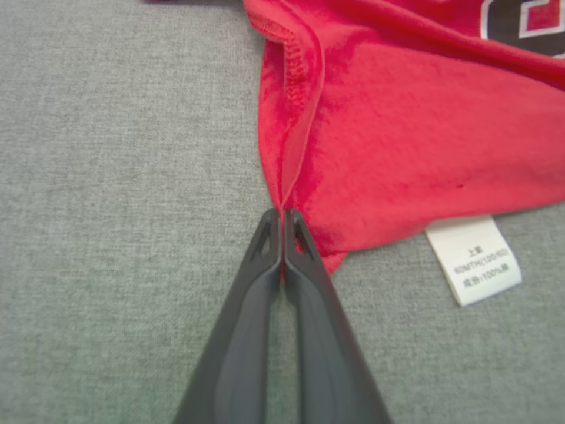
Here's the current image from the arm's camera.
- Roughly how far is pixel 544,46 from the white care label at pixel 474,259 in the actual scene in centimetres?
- 12.2 centimetres.
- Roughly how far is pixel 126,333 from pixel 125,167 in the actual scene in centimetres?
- 6.0 centimetres.
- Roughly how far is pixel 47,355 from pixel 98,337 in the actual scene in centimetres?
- 1.6 centimetres.
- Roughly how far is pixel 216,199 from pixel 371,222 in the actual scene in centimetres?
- 5.7 centimetres.
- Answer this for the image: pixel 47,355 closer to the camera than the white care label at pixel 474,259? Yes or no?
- Yes.
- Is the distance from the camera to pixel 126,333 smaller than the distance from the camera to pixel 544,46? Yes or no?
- Yes.
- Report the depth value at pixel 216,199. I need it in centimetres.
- 10.6 centimetres.
